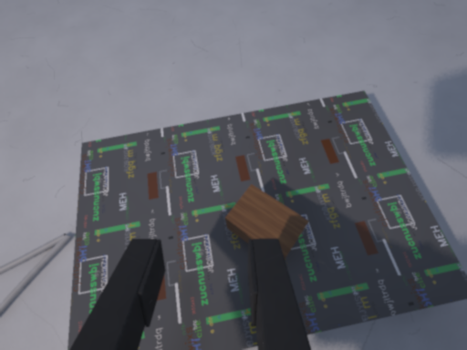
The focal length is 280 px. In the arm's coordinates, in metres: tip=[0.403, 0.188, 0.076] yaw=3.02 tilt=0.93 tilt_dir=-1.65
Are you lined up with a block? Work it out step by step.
Block: pixel (264, 220)
Going straight down, the gripper lands at: (216, 269)
Error right in the image ≈ 0.025 m
Error up in the image ≈ 0.020 m
Image right, in the arm's axes = (cos(yaw), sin(yaw)) = (cos(3.02), sin(3.02)) = (-0.993, 0.121)
Image up, in the arm's axes = (-sin(yaw), cos(yaw)) = (-0.121, -0.993)
Move = error right × image right + error up × image up = 0.025 × (-0.993, 0.121) + 0.020 × (-0.121, -0.993) = (-0.027, -0.017) m
Target = tip + move = (0.403, 0.188) + (-0.027, -0.017) = (0.376, 0.171) m
Length of the move = √((-0.027)² + (-0.017)²) = 0.032 m
Lined up (within 0.02 m)? 0.032 ≥ 0.02, so no
